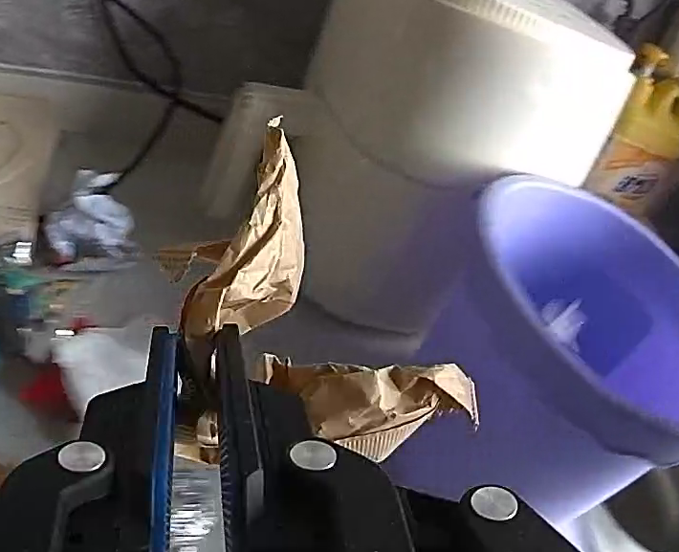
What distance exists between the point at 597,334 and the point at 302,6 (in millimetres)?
365

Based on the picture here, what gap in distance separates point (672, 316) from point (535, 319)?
0.180 m

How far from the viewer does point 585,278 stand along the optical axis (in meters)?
0.391

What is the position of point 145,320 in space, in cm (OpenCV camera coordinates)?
(-12.6, 3.1, 37.3)

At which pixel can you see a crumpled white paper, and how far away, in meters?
(91, 225), 0.355 meters

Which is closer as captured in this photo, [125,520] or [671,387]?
[125,520]

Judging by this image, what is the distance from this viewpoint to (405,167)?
353 mm

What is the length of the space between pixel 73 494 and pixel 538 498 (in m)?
0.275

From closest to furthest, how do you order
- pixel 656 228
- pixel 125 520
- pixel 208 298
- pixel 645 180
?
pixel 125 520
pixel 208 298
pixel 645 180
pixel 656 228

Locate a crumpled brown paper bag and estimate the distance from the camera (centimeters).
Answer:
(268, 244), 13.5 centimeters

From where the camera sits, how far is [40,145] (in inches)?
16.36

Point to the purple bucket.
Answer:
(660, 407)

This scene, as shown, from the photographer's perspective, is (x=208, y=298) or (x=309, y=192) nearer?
(x=208, y=298)

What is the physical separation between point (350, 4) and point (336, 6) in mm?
36

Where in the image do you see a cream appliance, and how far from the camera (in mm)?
(459, 120), 330 mm

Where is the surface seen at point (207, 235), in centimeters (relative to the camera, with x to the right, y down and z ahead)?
(-10.5, -3.2, 46.0)

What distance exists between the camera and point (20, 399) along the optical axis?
295 millimetres

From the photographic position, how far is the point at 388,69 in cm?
33.4

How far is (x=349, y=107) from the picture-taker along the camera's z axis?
36.6cm

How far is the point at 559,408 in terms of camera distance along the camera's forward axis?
0.777 feet

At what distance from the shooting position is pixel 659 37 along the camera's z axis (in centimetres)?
58.8
